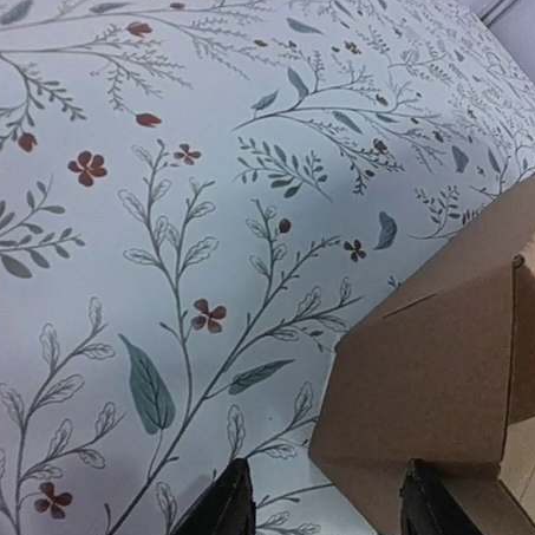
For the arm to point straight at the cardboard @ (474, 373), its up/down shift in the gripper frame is 2.3 cm up.
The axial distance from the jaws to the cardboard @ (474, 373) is 1.4 cm.
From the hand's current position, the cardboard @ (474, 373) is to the right.
